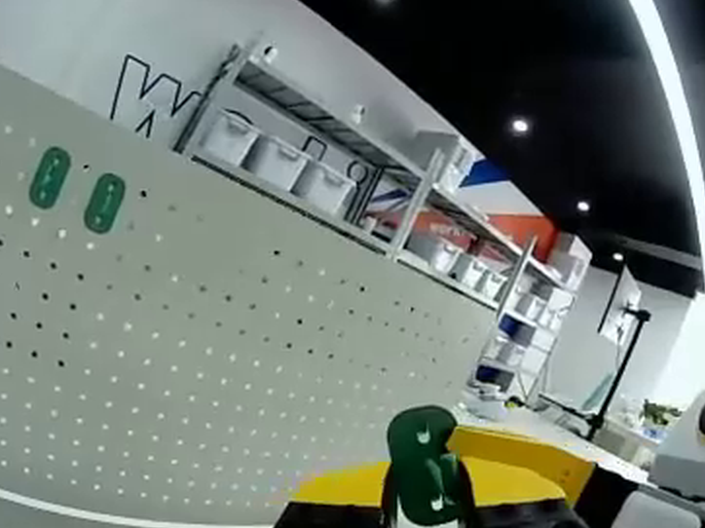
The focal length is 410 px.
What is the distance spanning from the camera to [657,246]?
4.154 meters

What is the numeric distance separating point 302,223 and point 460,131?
3.653m

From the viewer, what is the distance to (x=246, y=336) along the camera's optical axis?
0.364m

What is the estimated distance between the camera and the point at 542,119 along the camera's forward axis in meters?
3.259

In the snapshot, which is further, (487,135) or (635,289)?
(487,135)

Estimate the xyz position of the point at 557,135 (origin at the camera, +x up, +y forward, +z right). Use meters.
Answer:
(1.213, 3.340, 1.864)

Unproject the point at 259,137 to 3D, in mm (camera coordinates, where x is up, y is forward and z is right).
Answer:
(702, 2206, -535)

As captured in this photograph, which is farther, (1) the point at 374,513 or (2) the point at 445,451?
(2) the point at 445,451

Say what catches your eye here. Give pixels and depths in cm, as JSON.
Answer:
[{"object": "green hook", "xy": [421, 466], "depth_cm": 12.1}]

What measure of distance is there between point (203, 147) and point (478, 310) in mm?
1887

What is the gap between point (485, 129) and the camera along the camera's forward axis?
3.741 m

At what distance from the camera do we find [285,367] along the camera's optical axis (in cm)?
39.4

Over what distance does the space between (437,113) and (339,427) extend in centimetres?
347.2

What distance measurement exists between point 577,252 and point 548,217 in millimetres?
606

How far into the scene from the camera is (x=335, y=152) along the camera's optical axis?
3056 millimetres

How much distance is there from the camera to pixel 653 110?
7.428 feet

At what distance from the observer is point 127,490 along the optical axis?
327 mm

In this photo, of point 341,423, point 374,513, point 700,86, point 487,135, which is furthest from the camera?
point 487,135
